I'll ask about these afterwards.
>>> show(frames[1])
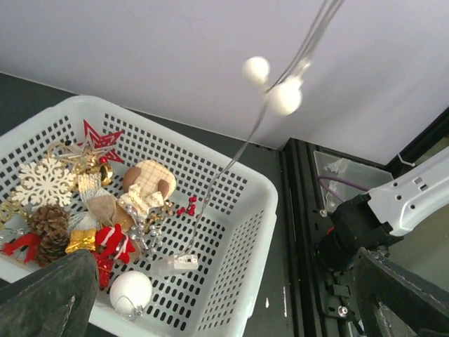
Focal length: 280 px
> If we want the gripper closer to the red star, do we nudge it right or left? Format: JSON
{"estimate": "left"}
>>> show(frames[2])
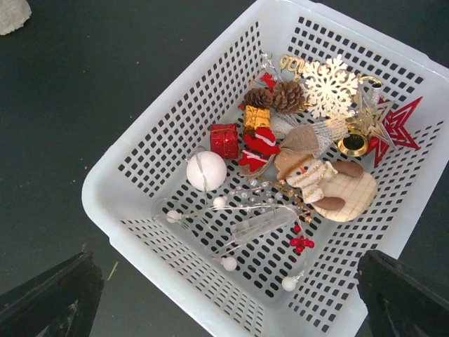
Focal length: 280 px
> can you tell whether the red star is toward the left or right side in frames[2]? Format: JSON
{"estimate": "right"}
